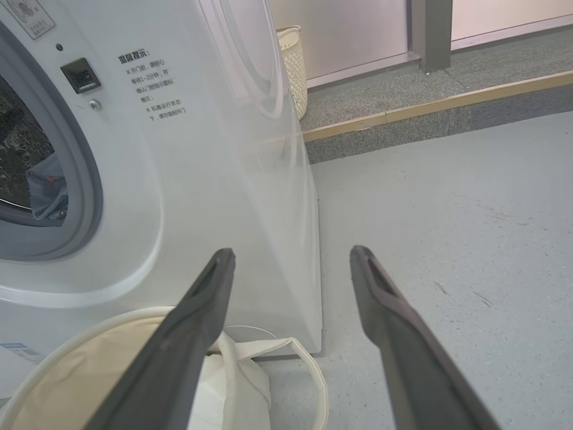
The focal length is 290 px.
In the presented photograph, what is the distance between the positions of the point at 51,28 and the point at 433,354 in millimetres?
294

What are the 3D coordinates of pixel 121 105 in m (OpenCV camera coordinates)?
(-0.133, -0.089, 0.237)

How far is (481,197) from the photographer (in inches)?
26.76

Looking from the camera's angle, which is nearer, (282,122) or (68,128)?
(68,128)

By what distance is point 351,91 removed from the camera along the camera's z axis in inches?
41.31

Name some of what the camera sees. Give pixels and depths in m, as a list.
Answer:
- washing machine (198,150): 0.245 m

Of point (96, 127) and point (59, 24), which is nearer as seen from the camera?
point (59, 24)

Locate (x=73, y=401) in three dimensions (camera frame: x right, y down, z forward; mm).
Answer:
(-301, 264, 408)

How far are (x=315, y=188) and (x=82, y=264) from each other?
560 millimetres

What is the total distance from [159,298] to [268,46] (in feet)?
1.32

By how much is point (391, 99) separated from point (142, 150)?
2.856 feet

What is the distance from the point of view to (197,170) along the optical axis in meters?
0.26

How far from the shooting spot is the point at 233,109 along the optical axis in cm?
25.1

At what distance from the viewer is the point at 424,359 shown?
6.7 cm

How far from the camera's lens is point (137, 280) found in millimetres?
375

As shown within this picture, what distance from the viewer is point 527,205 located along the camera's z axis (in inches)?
24.59

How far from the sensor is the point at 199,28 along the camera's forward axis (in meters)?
0.21

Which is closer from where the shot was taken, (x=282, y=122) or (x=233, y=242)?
(x=233, y=242)
